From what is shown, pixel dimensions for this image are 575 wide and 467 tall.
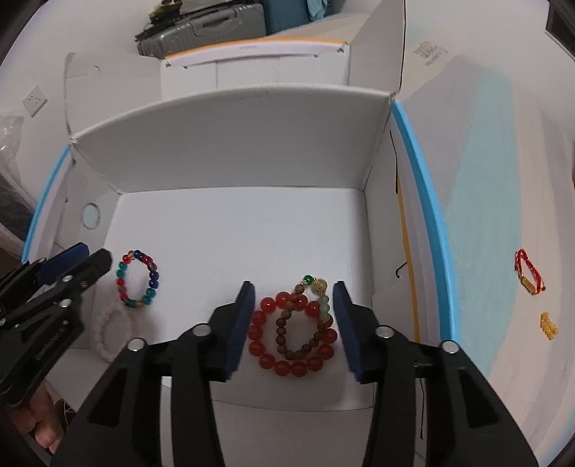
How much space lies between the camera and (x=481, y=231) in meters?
0.207

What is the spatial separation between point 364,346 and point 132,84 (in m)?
0.425

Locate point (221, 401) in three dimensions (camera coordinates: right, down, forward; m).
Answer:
(-0.060, 0.148, 0.154)

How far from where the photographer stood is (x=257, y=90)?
0.139 metres

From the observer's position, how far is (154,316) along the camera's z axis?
0.622ft

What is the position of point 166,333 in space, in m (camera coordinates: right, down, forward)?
(-0.118, 0.097, 0.182)

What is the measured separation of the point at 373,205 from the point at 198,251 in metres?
0.176

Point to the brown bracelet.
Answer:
(303, 323)

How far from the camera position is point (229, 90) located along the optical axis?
5.45 inches

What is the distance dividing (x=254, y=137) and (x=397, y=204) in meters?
0.127

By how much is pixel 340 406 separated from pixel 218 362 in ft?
0.487

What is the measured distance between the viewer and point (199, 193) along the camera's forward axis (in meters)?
0.247

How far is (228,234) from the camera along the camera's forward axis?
8.74 inches

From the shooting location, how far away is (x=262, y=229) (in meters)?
0.222

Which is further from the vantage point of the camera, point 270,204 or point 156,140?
point 270,204

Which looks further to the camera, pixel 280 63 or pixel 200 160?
pixel 280 63

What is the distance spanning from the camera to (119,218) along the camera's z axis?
0.798 ft

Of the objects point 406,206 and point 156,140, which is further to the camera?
point 156,140
